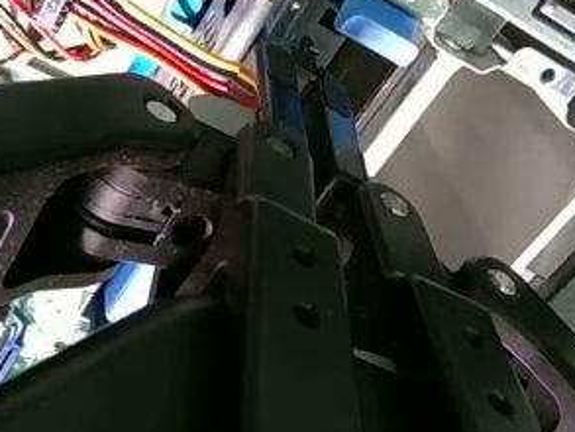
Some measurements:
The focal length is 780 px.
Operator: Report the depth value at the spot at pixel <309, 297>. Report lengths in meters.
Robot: roughly 0.088 meters
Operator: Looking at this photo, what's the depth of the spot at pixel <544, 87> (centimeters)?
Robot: roughly 16.4 centimeters
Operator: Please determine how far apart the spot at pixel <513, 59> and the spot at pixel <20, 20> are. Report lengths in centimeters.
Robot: roughly 13.7 centimeters
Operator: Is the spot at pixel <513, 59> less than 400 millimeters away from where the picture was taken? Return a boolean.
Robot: true
